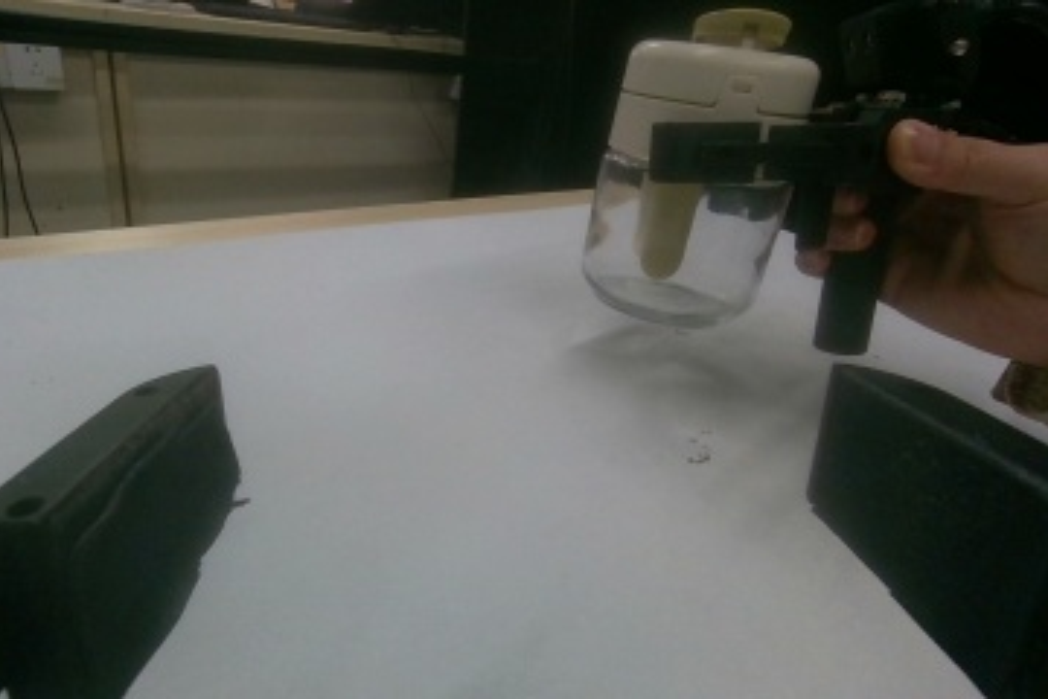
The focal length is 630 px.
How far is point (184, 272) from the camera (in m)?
0.359
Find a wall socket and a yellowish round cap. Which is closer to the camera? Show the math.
Wall socket: at (27, 65), depth ≈ 114.2 cm
Yellowish round cap: at (746, 27), depth ≈ 24.6 cm
Depths: 24.6 < 114.2
Closer to the camera: yellowish round cap
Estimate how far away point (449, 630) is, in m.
0.181
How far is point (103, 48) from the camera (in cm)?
119.4
